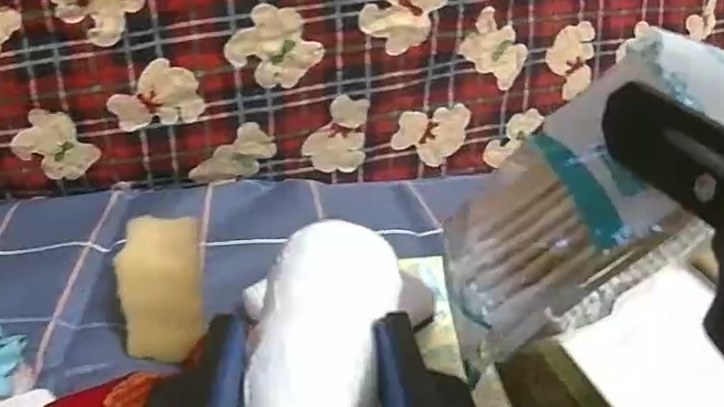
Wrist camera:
What's the depth of the yellow sponge block in this frame? (Unit: centimeters) 26.0 cm.
Sanity check: how long is the yellow sponge block really? (Unit: centimeters) 7.6 cm.
